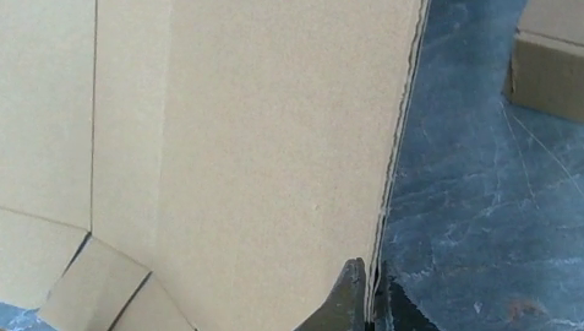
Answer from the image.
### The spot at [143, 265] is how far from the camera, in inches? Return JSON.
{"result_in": 13.2}

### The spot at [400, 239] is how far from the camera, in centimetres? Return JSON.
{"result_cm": 28.7}

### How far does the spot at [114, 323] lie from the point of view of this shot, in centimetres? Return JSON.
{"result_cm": 32.4}

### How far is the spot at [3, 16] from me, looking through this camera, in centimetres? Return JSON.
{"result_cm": 30.9}

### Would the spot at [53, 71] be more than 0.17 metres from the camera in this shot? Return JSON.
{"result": true}

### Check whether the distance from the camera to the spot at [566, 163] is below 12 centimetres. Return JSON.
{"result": false}

